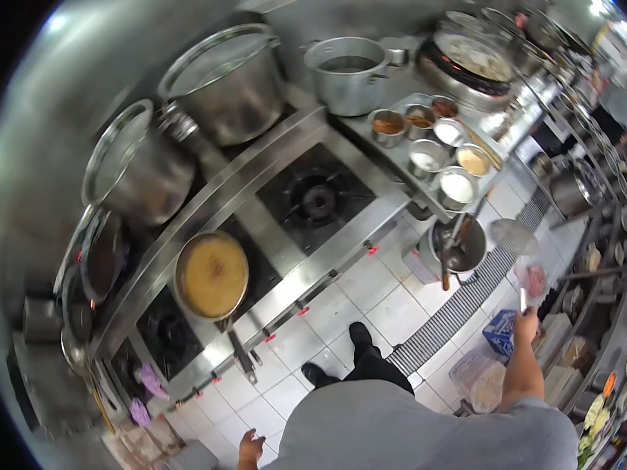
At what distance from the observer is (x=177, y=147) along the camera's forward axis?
74.0 cm

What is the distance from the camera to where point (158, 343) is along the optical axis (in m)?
0.798

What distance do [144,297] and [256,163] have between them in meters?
0.754

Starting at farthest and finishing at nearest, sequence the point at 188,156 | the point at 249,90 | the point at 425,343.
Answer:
1. the point at 425,343
2. the point at 188,156
3. the point at 249,90

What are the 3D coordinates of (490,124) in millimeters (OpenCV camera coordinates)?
(795, -537, 799)

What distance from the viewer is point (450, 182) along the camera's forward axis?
1.997 ft

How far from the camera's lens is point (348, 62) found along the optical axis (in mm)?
726

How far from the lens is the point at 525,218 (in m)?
1.364

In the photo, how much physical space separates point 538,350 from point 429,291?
2.918 feet

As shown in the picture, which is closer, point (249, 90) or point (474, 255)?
point (249, 90)

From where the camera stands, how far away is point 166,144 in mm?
721

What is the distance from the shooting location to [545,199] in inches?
53.02

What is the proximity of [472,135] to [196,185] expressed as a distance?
0.985 metres

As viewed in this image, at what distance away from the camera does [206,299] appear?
2.354 ft

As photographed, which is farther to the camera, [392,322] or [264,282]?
[392,322]

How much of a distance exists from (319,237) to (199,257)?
40.4 centimetres

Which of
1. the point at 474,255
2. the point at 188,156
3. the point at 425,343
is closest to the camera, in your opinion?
the point at 188,156

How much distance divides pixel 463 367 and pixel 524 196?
1525 mm

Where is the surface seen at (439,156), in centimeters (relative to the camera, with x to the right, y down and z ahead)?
(38.7, -25.5, 65.3)

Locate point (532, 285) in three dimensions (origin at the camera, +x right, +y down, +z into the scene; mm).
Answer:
(1587, 348, 1179)

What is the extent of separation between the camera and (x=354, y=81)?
654mm

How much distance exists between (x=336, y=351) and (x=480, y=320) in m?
1.020

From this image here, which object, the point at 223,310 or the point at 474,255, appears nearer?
the point at 223,310
